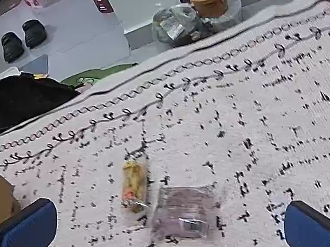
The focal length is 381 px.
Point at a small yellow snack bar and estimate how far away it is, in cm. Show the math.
Position in the image: (134, 192)
Opposite edges: (134, 212), (135, 159)
Size in pixels = √((135 - 134)² + (212 - 159)²) = 53 px
Physical size ≈ 4.6 cm
Distance = focal length × physical size / size in pixels = 381 × 4.6 / 53 = 33.1 cm
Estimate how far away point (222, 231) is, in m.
0.263
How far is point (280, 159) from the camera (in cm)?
27.7
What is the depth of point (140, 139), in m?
0.362
